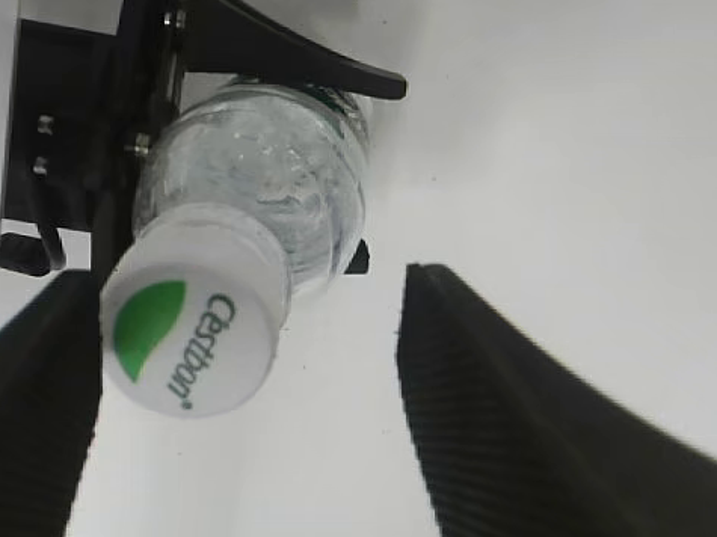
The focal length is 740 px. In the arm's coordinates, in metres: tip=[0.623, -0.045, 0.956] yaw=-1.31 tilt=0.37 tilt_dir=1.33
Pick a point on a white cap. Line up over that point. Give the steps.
White cap: pixel (196, 297)
Going straight down, the gripper lands at: (251, 320)
Gap right in the picture ≈ -0.006 m
Gap up in the picture ≈ 0.007 m
Picture right, in the arm's axes = (cos(yaw), sin(yaw)) = (cos(-1.31), sin(-1.31)) = (0.258, -0.966)
Picture up, in the arm's axes = (-sin(yaw), cos(yaw)) = (0.966, 0.258)
Move = gap right × picture right + gap up × picture up = -0.006 × (0.258, -0.966) + 0.007 × (0.966, 0.258) = (0.005, 0.008) m
Goal = tip + move = (0.623, -0.045) + (0.005, 0.008) = (0.628, -0.037) m
Distance to move = √(0.005² + 0.008²) = 0.009 m
Lined up to begin with (within 0.02 m)? 0.009 < 0.02, so yes
